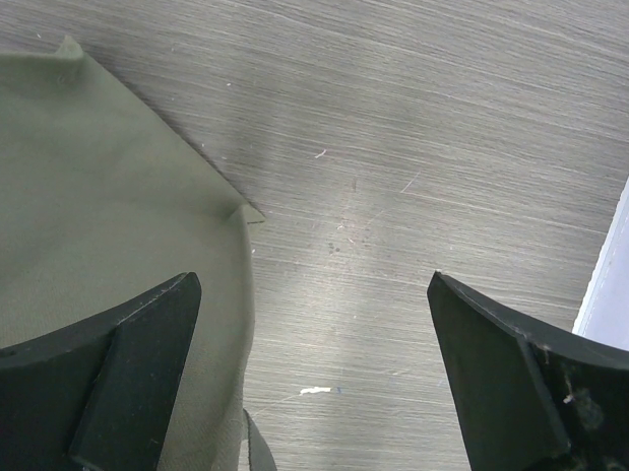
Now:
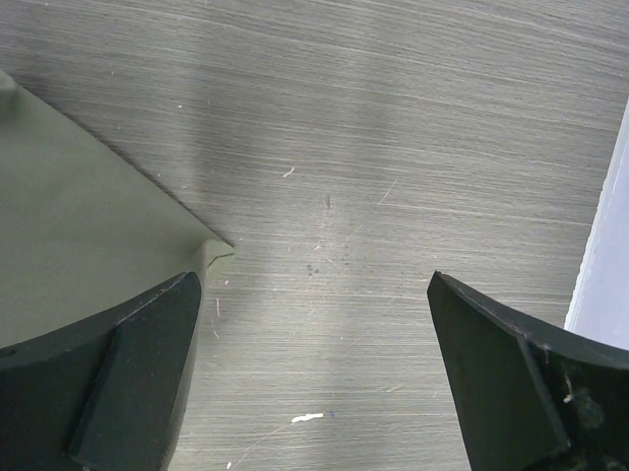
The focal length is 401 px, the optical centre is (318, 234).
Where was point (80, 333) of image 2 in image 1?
on the gripper
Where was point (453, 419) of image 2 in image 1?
[454, 413]
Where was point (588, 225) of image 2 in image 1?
[603, 234]
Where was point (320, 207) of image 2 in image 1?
[346, 189]
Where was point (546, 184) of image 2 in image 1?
[563, 189]
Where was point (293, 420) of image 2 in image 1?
[301, 391]
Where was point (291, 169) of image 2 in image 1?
[323, 151]
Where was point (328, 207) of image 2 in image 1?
[354, 190]
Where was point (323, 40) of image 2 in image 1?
[363, 35]
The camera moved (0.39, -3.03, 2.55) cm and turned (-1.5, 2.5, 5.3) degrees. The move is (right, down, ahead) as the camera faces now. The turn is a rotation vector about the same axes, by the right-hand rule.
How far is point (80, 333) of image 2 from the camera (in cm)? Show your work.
In image 1: it moves with the camera, so can't triangulate
Depth by eye ~ 8.8 cm
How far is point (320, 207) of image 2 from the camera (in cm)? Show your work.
In image 1: (346, 189)
Lens distortion: small
Without the rotation = (346, 189) rotated by (1.5, -2.5, -5.3) degrees = (324, 177)
Parallax in y = 177 - 207 = -30 px
Pixels from centre = 177 - 234 = -57 px
Depth = (focal length * move down - pixels from centre * move ahead) / parallax = (401 * (-3.03) - (-57) * 2.55) / (-30) = (-1215.03 - (-145.35)) / (-30) = -1069.68 / (-30) = 35.7 cm
